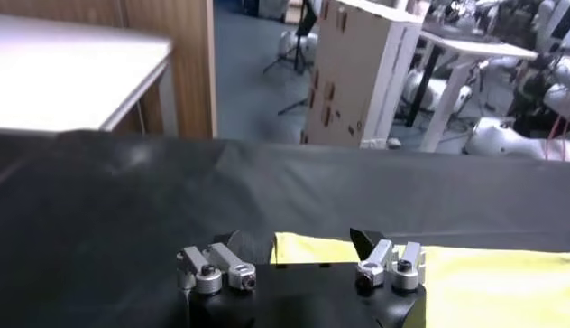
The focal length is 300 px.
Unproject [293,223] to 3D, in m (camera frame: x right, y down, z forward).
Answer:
(0.008, 0.057, 0.285)

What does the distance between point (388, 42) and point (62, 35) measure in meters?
0.908

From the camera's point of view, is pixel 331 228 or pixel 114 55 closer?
pixel 331 228

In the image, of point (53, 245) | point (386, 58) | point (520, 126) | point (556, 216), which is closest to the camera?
point (53, 245)

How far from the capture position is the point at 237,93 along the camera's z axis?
260.8 cm

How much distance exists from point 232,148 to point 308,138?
1408mm

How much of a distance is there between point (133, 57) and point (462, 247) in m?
0.715

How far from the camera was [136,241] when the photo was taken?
248 mm

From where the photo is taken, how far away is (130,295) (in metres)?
0.210

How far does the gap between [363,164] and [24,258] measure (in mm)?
344

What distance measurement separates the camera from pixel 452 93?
132.8 cm

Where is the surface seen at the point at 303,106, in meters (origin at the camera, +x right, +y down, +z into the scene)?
(0.158, -0.494, 2.547)

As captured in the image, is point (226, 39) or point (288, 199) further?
point (226, 39)

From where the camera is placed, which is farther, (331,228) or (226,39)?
(226,39)

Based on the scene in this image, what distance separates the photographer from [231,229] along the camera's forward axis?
271 millimetres

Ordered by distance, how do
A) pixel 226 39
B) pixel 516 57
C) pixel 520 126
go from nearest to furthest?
pixel 516 57
pixel 520 126
pixel 226 39

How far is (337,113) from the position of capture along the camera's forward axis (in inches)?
52.89

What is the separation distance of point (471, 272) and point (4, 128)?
21.15 inches

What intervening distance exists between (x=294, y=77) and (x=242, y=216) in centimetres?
299.3

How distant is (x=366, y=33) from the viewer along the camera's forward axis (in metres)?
1.052

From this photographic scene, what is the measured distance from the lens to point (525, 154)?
5.433 ft

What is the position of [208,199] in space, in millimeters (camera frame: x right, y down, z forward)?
(-77, 35, 299)

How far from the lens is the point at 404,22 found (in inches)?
35.59
